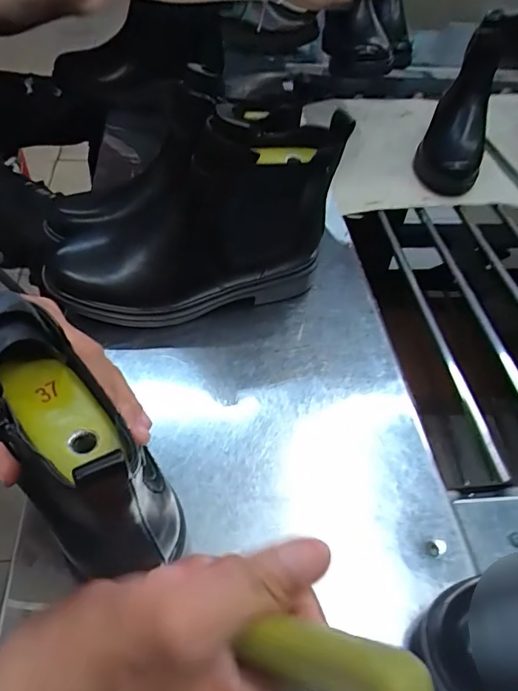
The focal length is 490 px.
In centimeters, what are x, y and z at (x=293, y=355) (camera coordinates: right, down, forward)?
(3.1, 0.9, 44.0)

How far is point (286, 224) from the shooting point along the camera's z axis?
454mm

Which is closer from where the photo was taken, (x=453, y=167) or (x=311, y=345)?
(x=311, y=345)

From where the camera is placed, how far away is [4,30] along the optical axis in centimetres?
89.1

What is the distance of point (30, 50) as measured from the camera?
912 millimetres

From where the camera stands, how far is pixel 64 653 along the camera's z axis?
0.619ft

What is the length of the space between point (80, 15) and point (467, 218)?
2.336 ft

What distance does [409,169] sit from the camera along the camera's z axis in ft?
2.483

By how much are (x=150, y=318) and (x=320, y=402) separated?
16.9 centimetres

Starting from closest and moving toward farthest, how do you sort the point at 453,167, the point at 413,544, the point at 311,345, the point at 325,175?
the point at 413,544 → the point at 325,175 → the point at 311,345 → the point at 453,167

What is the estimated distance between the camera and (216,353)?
17.11 inches

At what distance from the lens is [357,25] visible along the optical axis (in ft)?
2.621

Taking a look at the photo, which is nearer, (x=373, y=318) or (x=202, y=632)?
(x=202, y=632)

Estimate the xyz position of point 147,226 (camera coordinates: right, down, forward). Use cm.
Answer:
(-10.1, -10.8, 44.3)

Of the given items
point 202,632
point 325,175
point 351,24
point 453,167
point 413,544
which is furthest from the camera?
point 351,24

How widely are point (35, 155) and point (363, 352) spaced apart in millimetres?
1695

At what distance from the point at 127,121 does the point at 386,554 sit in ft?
2.298

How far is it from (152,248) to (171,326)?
7.3 centimetres

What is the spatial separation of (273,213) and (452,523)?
290mm

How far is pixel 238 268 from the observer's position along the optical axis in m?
0.443

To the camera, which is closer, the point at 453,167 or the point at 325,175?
the point at 325,175

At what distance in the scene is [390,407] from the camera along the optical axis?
40.2cm

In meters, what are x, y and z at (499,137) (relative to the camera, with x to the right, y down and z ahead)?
(0.422, -0.365, 0.865)
